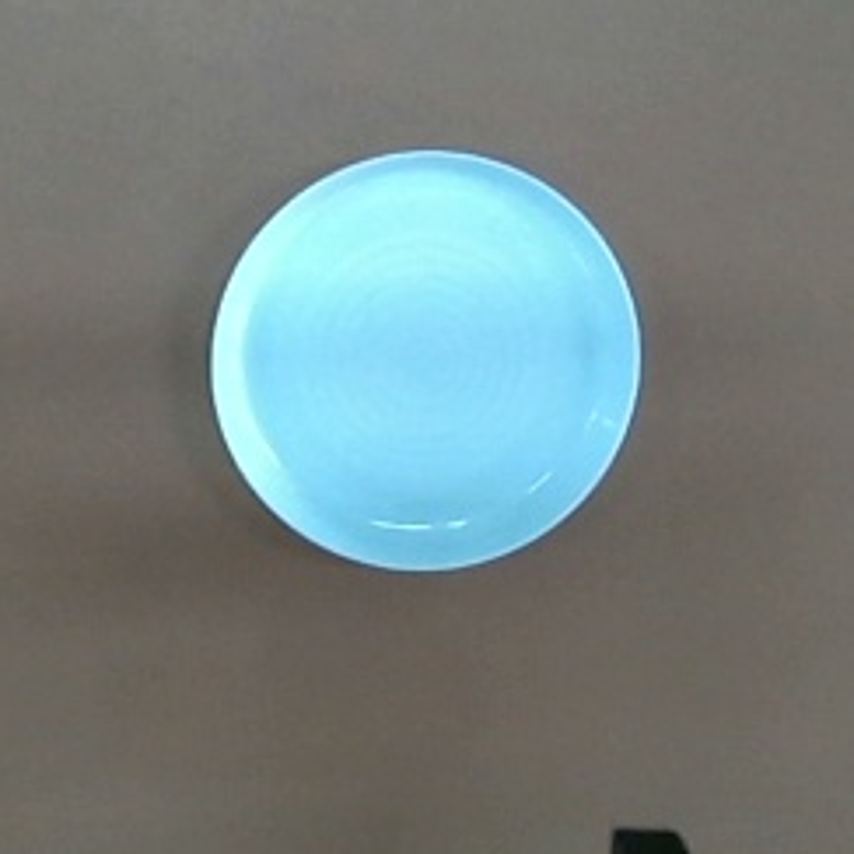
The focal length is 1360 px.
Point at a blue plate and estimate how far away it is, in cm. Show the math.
Position in the image: (425, 341)
Edge pixels: (211, 360), (638, 360)
Span in pixels = 638 − 211 = 427 px
Actual span ≈ 18.4 cm
Depth = focal length × actual span ÷ span in pixels = 1360 × 18.4 ÷ 427 = 58.6 cm
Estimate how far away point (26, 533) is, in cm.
61.5
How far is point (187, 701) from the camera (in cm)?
63.2
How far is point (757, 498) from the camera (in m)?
0.617
